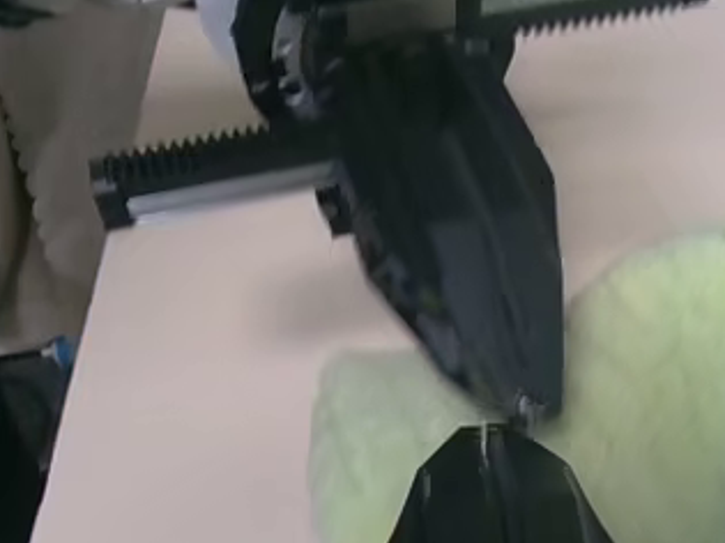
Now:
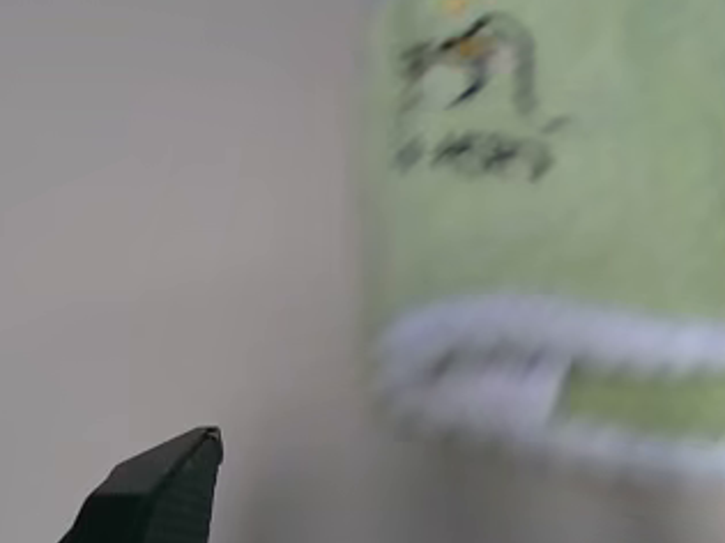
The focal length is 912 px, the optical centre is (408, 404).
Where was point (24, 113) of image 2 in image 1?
out of view
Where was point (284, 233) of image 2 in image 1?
out of view
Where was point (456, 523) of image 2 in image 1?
out of view
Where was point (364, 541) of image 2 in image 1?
out of view
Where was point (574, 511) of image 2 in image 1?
out of view
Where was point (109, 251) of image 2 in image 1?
out of view
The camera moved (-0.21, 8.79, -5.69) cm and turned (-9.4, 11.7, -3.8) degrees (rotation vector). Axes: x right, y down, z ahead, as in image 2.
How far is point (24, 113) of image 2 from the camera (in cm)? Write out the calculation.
Same point in image 1: out of view, so can't triangulate
Depth: about 23.7 cm
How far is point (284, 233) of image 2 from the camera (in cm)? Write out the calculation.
Same point in image 1: out of view, so can't triangulate
Depth: about 22.1 cm
